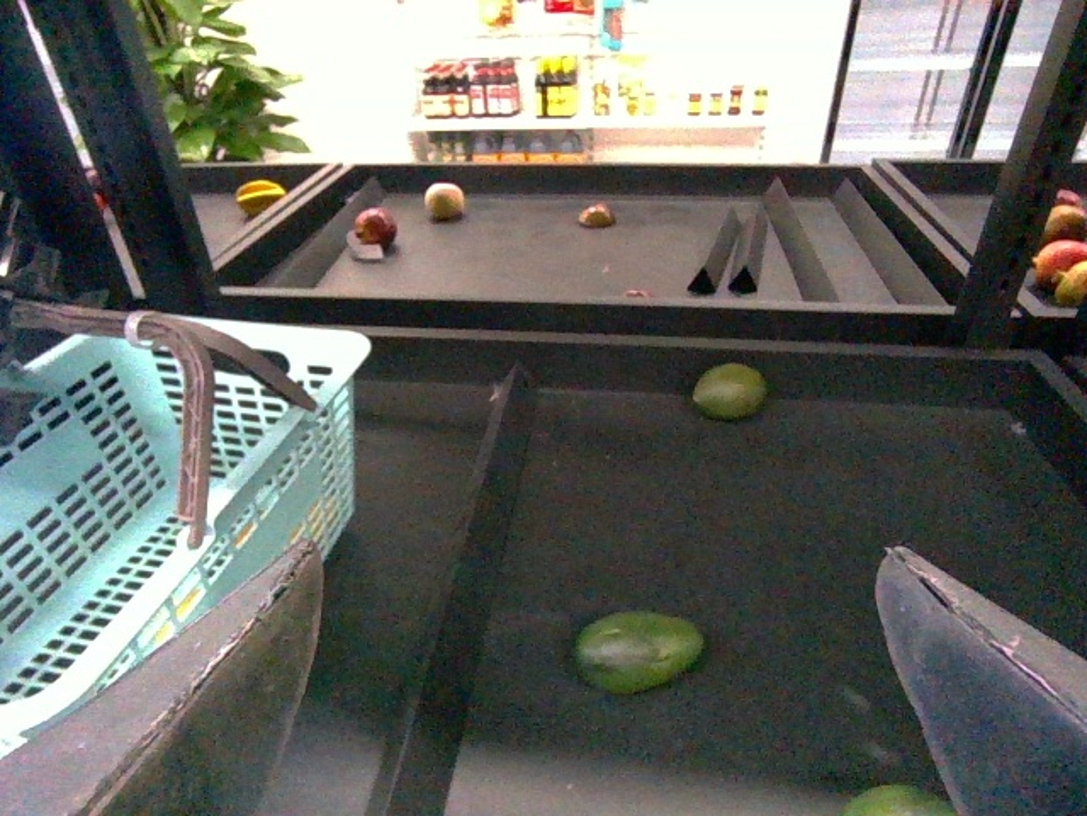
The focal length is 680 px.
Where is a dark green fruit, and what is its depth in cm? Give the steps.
Location: (641, 650)
Edge pixels: (574, 652), (702, 652)
Span in pixels = 702 − 574 = 128 px
True span ≈ 9.9 cm
Distance = focal length × true span ÷ span in pixels = 680 × 9.9 ÷ 128 = 52.6 cm
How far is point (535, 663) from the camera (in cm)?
55.0
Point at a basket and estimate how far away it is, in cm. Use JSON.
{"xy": [102, 512], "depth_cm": 64.3}
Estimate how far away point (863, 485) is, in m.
0.725
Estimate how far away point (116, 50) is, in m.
0.773
